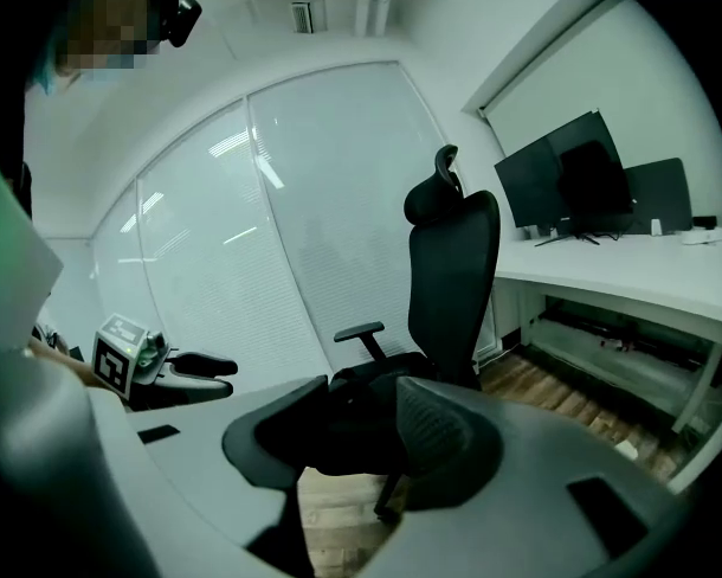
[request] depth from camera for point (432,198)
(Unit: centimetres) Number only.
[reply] 53.2
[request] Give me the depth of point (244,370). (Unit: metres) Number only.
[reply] 1.051
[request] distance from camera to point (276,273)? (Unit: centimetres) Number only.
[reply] 100.2
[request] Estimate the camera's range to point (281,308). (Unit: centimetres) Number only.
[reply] 102.8
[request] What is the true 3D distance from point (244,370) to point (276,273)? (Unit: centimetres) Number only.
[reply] 73.5
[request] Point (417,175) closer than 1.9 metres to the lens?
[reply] Yes
